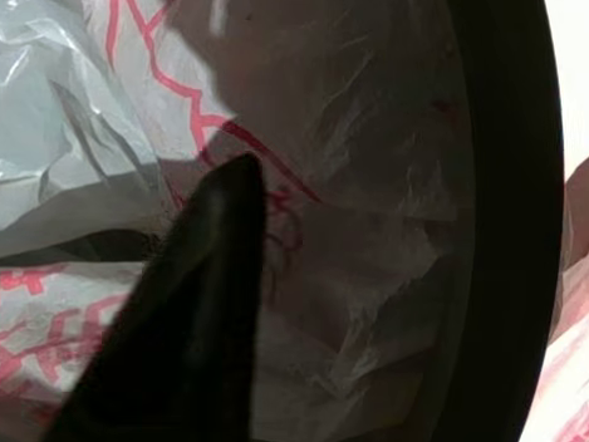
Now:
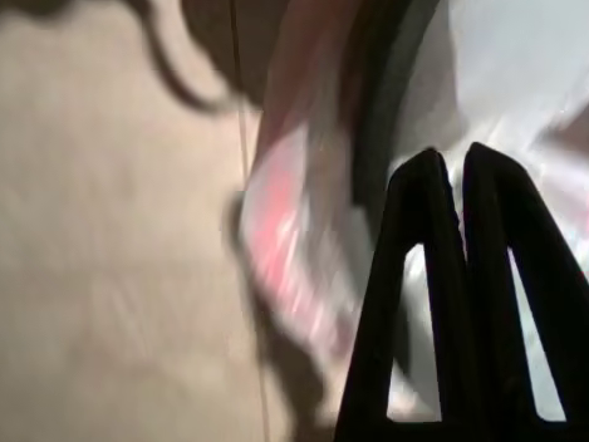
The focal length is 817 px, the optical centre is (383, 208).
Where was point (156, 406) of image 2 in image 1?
out of view
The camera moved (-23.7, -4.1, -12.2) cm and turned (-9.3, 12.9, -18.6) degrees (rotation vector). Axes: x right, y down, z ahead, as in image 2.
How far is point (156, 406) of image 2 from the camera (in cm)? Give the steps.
Match in image 1: out of view, so can't triangulate
Estimated depth: about 59.4 cm
